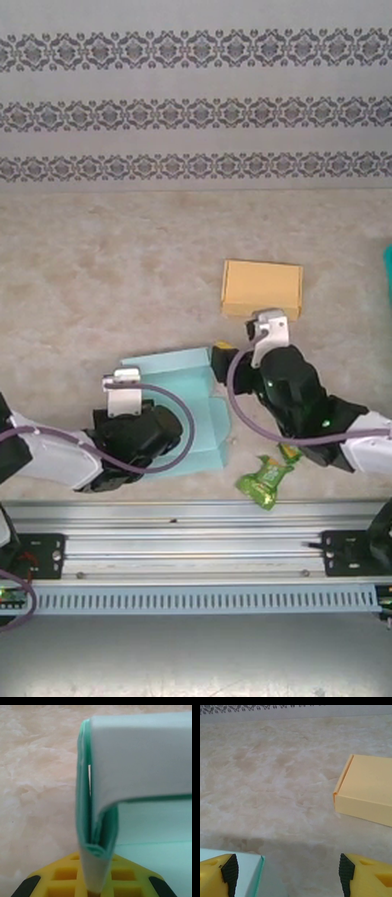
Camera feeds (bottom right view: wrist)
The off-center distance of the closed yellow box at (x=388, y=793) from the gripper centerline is 13.7 cm to the right.
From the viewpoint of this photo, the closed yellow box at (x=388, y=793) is 24.3 cm away.
